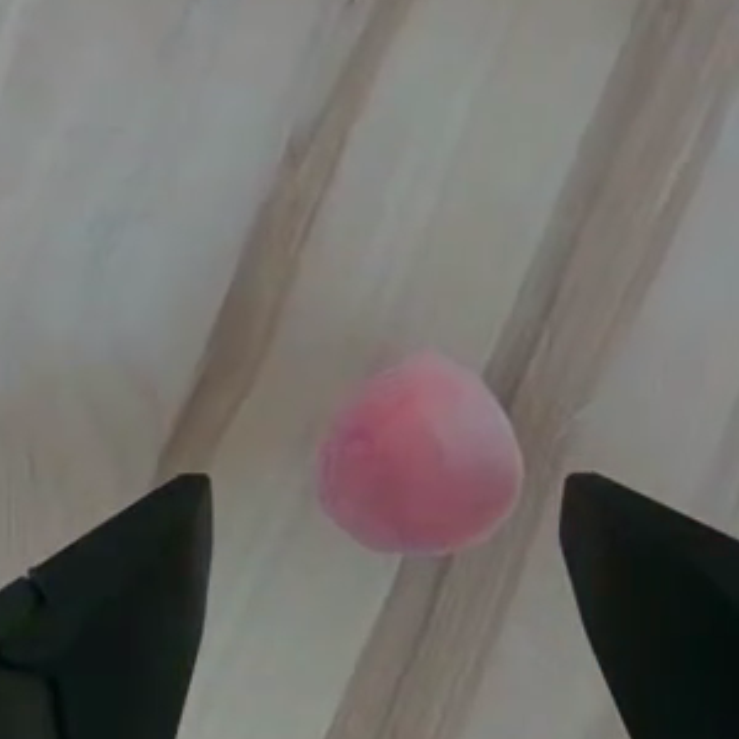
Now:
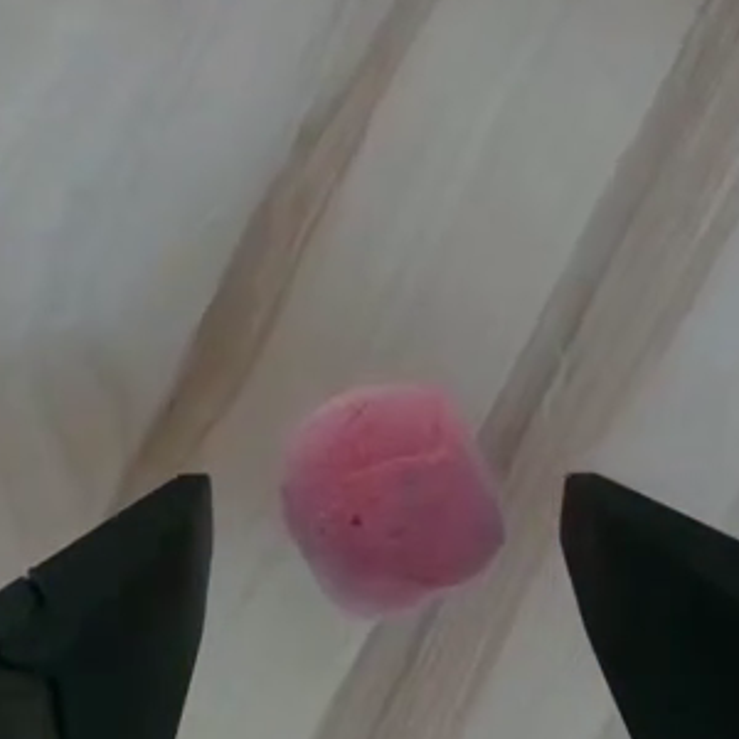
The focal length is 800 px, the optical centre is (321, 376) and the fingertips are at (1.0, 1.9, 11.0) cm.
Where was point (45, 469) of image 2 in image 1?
[87, 464]
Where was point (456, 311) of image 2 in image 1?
[442, 294]
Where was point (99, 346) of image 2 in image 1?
[127, 353]
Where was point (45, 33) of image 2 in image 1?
[67, 77]
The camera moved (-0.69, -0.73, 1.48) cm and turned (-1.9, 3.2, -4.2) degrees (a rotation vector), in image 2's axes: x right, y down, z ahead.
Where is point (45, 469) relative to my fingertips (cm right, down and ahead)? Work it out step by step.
Same point in image 1: (87, 464)
Lens distortion: small
With the camera's turn undone = (87, 464) rotated by (1.9, -3.2, 4.2) degrees = (33, 419)
Disparity in y = 419 - 469 = -50 px
Pixels from centre = 419 - 376 = 43 px
Depth = (focal length * move down - pixels from centre * move ahead) / disparity = (800 * (-0.73) - 43 * 1.48) / (-50) = (-584 - 63.64) / (-50) = -647.64 / (-50) = 13.0 cm
Right of the camera = (x - centre x) * depth / focal length = (45 - 321) * 13.0 / 800 = -4.5 cm
Down from the camera = (y - centre y) * depth / focal length = (469 - 376) * 13.0 / 800 = 1.5 cm
Offset = (right, down, depth) - fingertips = (-4.5, 1.5, 13.0) - (1.0, 1.9, 11.0) = (-5.5, -0.4, 2.0) cm
Between the fingers? no
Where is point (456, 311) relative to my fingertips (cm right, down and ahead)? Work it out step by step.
Same point in image 1: (442, 294)
Lens distortion: small
With the camera's turn undone = (442, 294) rotated by (1.9, -3.2, 4.2) degrees = (404, 275)
Disparity in x = 404 - 456 = -52 px
Pixels from centre = 404 - 321 = 83 px
Depth = (focal length * move right - pixels from centre * move ahead) / disparity = (800 * (-0.69) - 83 * 1.48) / (-52) = (-552 - 122.84) / (-52) = -674.84 / (-52) = 13.0 cm
Right of the camera = (x - centre x) * depth / focal length = (456 - 321) * 13.0 / 800 = 2.2 cm
Down from the camera = (y - centre y) * depth / focal length = (311 - 376) * 13.0 / 800 = -1.1 cm
Offset = (right, down, depth) - fingertips = (2.2, -1.1, 13.0) - (1.0, 1.9, 11.0) = (1.2, -3.0, 2.0) cm
Between the fingers? no
